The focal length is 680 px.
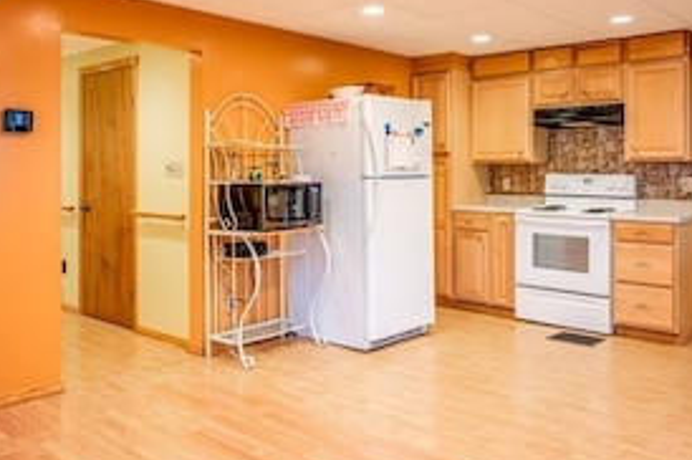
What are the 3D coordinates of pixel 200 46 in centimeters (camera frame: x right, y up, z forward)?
(-98, 124, 446)

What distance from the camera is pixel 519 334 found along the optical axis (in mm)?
5317

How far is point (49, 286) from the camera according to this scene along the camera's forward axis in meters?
3.83

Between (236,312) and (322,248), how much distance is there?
0.76 m

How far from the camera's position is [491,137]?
627 cm

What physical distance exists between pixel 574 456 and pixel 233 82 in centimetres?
315

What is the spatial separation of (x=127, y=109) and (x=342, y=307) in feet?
7.34

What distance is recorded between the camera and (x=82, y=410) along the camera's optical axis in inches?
144

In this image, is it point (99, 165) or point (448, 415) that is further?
point (99, 165)

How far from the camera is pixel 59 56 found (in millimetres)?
3733

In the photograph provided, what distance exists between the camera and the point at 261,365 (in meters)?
4.50

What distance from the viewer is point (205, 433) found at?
3363 mm

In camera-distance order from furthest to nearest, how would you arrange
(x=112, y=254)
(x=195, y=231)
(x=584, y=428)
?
(x=112, y=254)
(x=195, y=231)
(x=584, y=428)

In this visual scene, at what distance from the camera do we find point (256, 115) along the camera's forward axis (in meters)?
4.94

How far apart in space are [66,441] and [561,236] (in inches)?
151

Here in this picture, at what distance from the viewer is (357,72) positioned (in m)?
5.79

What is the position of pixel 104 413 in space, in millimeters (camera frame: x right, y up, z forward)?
(-1248, -928, 3623)

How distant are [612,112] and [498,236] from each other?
1.41 meters

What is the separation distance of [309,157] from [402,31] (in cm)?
123

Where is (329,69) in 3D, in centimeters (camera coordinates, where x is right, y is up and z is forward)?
(-14, 133, 550)

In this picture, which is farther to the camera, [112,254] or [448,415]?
[112,254]

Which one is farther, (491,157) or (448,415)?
(491,157)

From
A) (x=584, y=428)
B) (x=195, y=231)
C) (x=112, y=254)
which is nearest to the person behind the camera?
(x=584, y=428)
